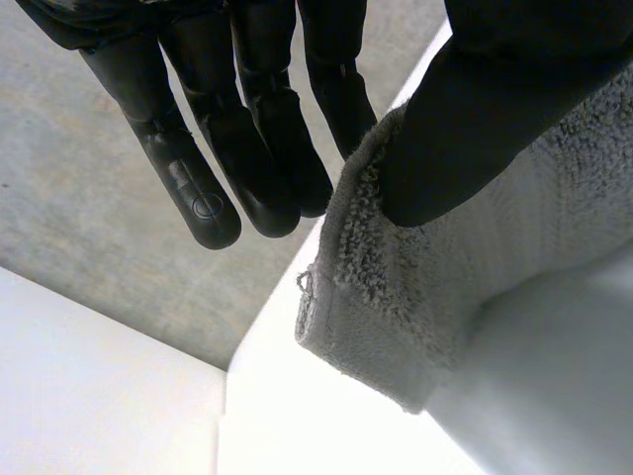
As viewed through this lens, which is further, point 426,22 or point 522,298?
point 426,22

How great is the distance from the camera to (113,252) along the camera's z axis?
672 millimetres

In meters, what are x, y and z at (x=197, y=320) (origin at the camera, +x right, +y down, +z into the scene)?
(-0.225, 0.149, 0.726)

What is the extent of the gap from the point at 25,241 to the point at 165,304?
248 mm

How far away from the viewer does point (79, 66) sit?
1.988 ft

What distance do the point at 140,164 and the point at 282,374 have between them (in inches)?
16.78

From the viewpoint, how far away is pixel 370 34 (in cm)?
68.3

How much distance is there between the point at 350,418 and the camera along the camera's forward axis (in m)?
0.306

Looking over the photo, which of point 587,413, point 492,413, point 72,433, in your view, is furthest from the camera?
point 72,433

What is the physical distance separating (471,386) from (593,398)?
6.7cm

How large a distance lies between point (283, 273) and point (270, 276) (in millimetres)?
25

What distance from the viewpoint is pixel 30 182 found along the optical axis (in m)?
0.624

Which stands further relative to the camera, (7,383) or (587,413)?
(7,383)

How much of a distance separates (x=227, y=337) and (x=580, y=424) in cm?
65.6

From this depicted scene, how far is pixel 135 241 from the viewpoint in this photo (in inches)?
26.59

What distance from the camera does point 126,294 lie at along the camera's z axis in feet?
2.266

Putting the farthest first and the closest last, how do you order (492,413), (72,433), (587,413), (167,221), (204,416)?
(167,221)
(204,416)
(72,433)
(492,413)
(587,413)

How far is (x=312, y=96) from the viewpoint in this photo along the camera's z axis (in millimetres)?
685

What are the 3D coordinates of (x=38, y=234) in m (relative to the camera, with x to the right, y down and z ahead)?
(-0.466, -0.011, 0.642)

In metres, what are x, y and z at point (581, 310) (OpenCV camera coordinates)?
(0.131, 0.034, 0.191)

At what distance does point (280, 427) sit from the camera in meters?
0.404

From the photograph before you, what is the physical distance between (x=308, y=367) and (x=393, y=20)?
610 millimetres

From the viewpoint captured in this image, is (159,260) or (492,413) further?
(159,260)
